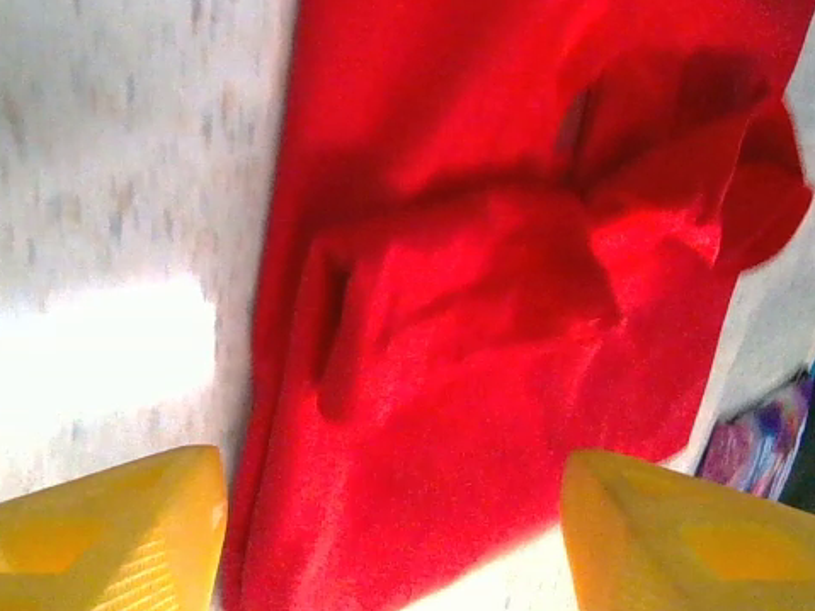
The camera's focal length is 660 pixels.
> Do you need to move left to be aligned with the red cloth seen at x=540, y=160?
No
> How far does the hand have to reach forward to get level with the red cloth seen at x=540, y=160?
0.12 m
